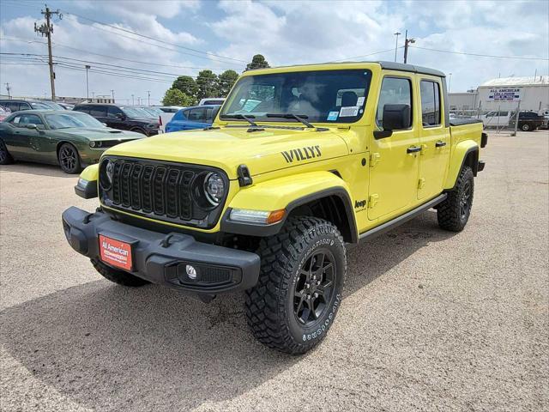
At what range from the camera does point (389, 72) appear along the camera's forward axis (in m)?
3.70

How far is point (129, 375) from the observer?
2.57m

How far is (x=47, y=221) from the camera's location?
18.8 feet

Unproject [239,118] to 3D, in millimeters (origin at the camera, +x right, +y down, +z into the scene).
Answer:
(-323, -818, 3965)

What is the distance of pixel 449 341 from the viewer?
297cm

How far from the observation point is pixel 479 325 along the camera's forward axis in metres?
3.18

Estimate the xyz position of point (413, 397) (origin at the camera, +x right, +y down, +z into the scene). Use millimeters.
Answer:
(782, 1076, 2391)

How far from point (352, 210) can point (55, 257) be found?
3.25 m

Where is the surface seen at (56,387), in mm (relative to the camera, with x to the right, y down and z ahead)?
(-1250, 1039, 2439)

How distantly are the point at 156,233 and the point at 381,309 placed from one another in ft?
6.16

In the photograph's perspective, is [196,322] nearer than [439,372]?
No

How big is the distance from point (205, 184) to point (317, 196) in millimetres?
698

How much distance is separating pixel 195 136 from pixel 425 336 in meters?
2.23

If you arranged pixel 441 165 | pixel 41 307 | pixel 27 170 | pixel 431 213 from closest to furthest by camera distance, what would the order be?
1. pixel 41 307
2. pixel 441 165
3. pixel 431 213
4. pixel 27 170

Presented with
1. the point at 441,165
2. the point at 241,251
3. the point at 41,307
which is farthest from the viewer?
the point at 441,165

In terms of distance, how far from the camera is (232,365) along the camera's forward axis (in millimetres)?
2688

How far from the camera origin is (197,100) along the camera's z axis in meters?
73.2

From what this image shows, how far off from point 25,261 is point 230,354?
109 inches

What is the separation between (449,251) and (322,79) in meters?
2.57

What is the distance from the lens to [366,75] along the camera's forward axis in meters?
3.51

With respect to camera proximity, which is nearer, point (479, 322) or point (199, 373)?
point (199, 373)

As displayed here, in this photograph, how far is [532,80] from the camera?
193 feet

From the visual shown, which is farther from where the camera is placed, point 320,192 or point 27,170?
point 27,170
